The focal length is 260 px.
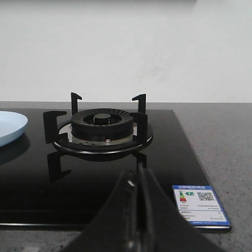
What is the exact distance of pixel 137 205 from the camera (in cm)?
9.8

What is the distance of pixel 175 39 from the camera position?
2.210 feet

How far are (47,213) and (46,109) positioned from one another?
450mm

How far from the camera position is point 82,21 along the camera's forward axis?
2.180 feet

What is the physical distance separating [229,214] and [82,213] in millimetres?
147

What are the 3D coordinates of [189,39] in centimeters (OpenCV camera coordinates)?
(16.6, -22.8, 67.2)

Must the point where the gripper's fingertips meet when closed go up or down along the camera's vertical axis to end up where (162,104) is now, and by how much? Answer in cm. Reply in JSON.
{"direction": "up", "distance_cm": 9.0}

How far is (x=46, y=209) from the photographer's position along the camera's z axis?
0.264 m

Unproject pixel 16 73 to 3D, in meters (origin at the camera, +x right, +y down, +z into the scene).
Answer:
(-0.299, -0.144, 0.715)

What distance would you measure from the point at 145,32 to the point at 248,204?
1.690ft

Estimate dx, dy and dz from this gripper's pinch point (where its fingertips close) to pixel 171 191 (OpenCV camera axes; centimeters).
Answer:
(4.5, 4.4, 17.3)

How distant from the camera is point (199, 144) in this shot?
0.441m

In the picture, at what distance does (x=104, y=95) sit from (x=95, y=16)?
0.681ft

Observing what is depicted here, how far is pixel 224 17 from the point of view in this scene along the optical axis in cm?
65.3

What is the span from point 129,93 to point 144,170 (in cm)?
62.2

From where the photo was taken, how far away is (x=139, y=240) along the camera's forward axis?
0.350 feet

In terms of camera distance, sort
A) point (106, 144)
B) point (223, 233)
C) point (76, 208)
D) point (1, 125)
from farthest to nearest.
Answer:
point (1, 125) → point (106, 144) → point (76, 208) → point (223, 233)

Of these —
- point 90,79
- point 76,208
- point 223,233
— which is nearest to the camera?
point 223,233

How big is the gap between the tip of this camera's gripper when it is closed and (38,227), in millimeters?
166

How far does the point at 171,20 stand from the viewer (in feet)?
2.160

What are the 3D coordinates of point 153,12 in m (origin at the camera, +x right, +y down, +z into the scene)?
(0.070, -0.289, 0.653)

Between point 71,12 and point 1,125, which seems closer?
point 1,125

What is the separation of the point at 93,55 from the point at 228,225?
563mm

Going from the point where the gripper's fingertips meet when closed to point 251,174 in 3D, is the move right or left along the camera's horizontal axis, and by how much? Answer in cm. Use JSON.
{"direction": "right", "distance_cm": 16.0}

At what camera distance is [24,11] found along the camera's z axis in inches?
25.98

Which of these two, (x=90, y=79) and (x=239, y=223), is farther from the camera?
(x=90, y=79)

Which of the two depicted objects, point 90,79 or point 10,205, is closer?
point 10,205
